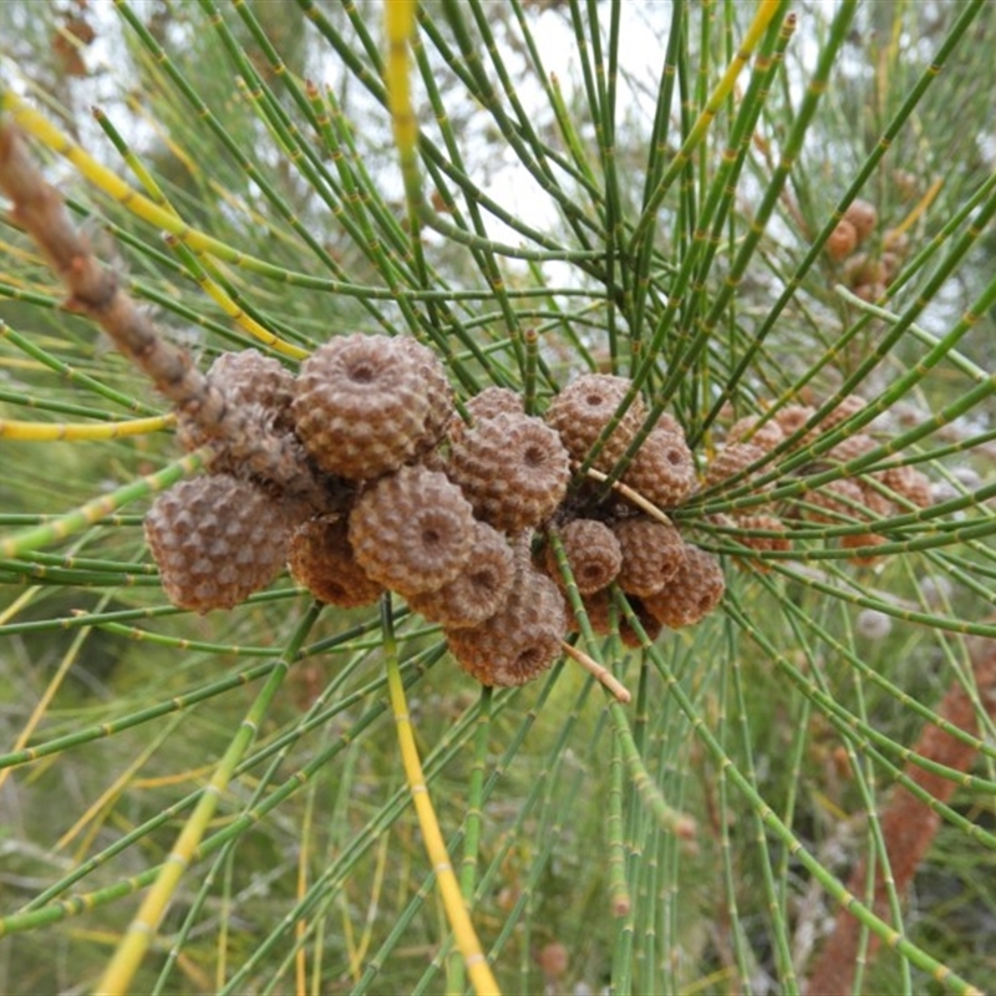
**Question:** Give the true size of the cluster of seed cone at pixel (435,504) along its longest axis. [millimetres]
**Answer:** 60 millimetres.

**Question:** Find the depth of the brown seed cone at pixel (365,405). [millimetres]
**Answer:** 168 millimetres.

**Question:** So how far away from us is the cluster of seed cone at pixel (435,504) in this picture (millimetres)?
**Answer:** 173 millimetres.

